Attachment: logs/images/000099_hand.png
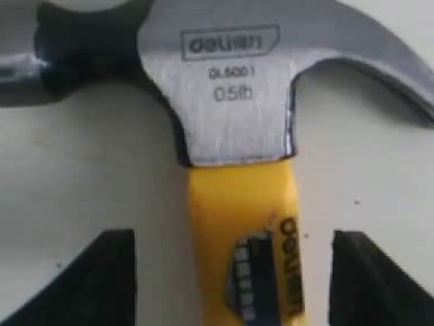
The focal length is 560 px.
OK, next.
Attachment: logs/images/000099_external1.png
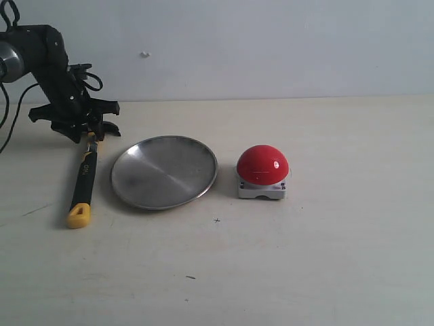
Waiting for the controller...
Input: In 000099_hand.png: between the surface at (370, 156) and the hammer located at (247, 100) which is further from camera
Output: surface at (370, 156)
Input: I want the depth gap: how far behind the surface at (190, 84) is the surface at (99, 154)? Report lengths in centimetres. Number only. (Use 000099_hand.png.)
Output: 2.8
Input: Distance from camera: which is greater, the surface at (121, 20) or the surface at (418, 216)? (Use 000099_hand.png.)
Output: surface at (418, 216)
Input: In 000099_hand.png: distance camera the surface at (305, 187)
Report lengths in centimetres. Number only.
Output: 14.2
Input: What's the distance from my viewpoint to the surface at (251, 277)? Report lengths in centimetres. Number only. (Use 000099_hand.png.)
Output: 12.3
